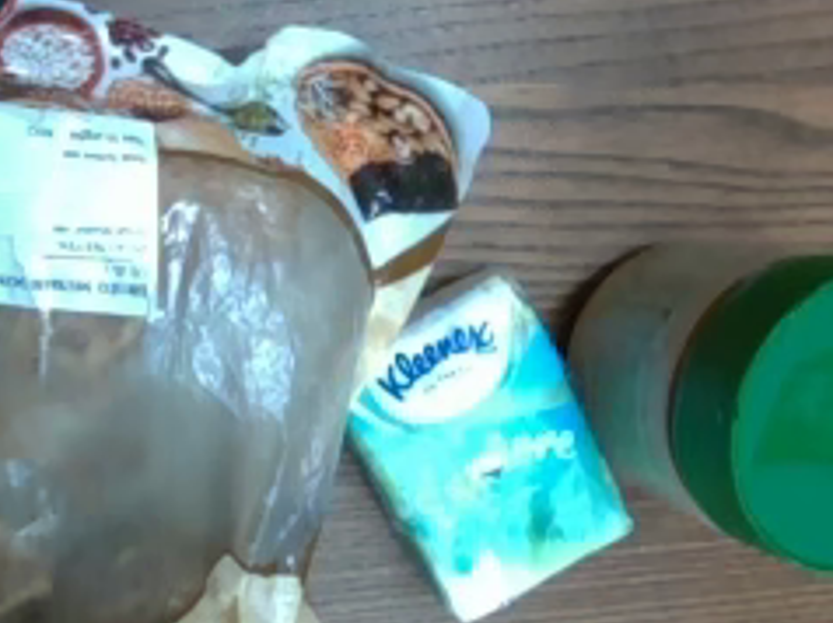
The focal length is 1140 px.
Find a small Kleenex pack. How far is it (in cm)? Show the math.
Position in the image: (467, 425)
Endpoints: (416, 319), (545, 575)
Size in the image = sqrt((545 - 416)**2 + (575 - 319)**2) = 287 px
True size ~ 7.2 cm
Distance = focal length * true size / size in the image = 1140 * 7.2 / 287 = 28.6 cm
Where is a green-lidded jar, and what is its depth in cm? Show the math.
Position in the image: (796, 386)
Endpoints: (761, 546), (807, 255)
Size in the image = sqrt((807 - 761)**2 + (546 - 255)**2) = 295 px
True size ~ 6.1 cm
Distance = focal length * true size / size in the image = 1140 * 6.1 / 295 = 23.6 cm
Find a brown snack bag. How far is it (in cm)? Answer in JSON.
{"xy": [117, 222], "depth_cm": 22.1}
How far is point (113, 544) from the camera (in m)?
0.26
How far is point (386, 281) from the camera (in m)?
0.26
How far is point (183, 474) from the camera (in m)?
0.25
